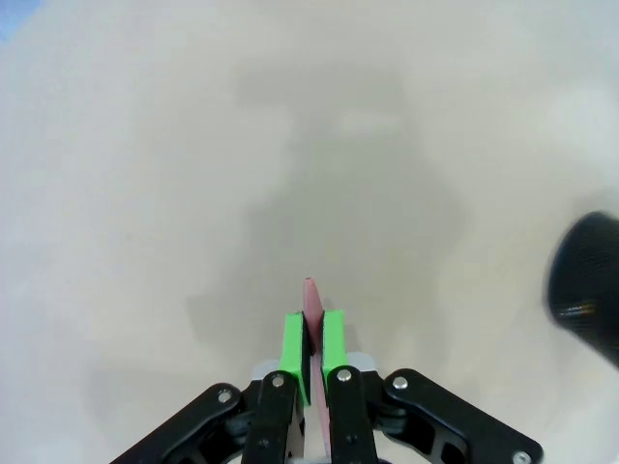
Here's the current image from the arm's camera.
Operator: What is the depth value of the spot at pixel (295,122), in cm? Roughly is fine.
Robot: ~16 cm
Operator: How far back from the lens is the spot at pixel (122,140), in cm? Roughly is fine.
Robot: ~16 cm
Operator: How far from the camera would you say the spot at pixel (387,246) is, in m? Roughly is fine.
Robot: ~0.18 m
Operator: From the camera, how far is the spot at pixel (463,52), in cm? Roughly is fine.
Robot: ~15 cm
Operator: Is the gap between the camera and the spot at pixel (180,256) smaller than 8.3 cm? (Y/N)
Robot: N
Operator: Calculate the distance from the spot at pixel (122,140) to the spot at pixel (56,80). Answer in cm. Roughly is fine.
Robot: ~7 cm
